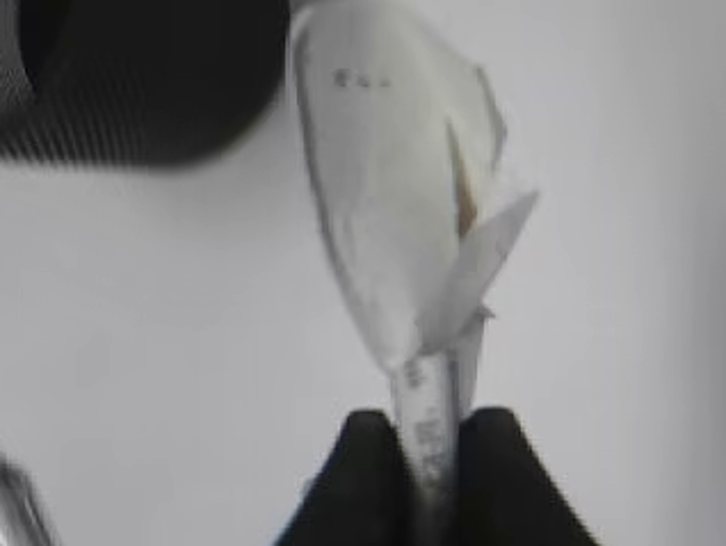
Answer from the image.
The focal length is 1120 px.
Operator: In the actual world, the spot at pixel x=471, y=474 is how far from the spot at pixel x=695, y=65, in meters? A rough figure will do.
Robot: About 0.18 meters
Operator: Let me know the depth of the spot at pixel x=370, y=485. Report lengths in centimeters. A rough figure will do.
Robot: About 10 centimeters
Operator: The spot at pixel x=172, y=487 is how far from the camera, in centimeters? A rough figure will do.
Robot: About 32 centimeters
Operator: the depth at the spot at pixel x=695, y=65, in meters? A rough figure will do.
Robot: About 0.26 meters
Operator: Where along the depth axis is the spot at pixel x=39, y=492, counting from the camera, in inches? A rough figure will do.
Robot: About 13 inches
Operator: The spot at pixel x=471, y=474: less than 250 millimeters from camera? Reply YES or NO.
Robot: YES
